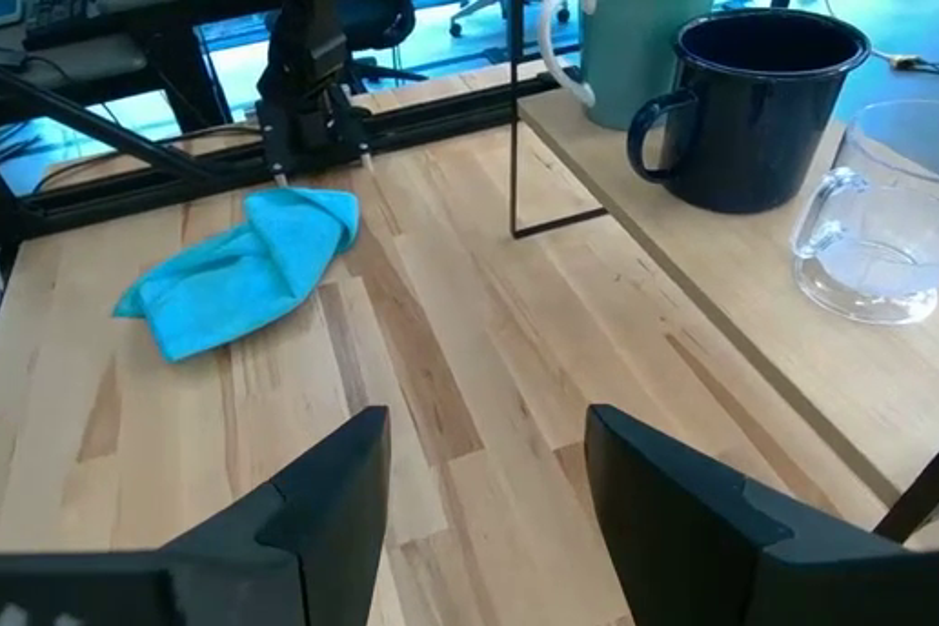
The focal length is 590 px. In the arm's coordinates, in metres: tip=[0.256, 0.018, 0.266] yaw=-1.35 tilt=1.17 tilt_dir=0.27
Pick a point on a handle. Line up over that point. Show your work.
Handle: pixel (679, 99)
Spot straight below the gripper: below the image
Offset right in the image ~ 0.120 m
Offset up in the image ~ 0.268 m
Image right, in the arm's axes = (cos(yaw), sin(yaw)) = (cos(-1.35), sin(-1.35)) = (0.219, -0.976)
Image up, in the arm's axes = (-sin(yaw), cos(yaw)) = (0.976, 0.219)
Move = offset right * image right + offset up * image up = 0.120 * (0.219, -0.976) + 0.268 * (0.976, 0.219) = (0.288, -0.058) m
New position = tip + move = (0.256, 0.018) + (0.288, -0.058) = (0.544, -0.040) m
Distance to move = sqrt(0.288**2 + (-0.058)**2) = 0.294 m
Lined up already (within 0.02 m)? 0.294 >= 0.02, so no
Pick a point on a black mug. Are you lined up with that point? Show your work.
Black mug: pixel (788, 75)
Spot straight below the gripper: below the image
Offset right in the image ~ 0.165 m
Offset up in the image ~ 0.243 m
Image right, in the arm's axes = (cos(yaw), sin(yaw)) = (cos(-1.35), sin(-1.35)) = (0.219, -0.976)
Image up, in the arm's axes = (-sin(yaw), cos(yaw)) = (0.976, 0.219)
Move = offset right * image right + offset up * image up = 0.165 * (0.219, -0.976) + 0.243 * (0.976, 0.219) = (0.273, -0.108) m
New position = tip + move = (0.256, 0.018) + (0.273, -0.108) = (0.529, -0.090) m
Distance to move = sqrt(0.273**2 + (-0.108)**2) = 0.294 m
Lined up (within 0.02 m)? 0.294 >= 0.02, so no
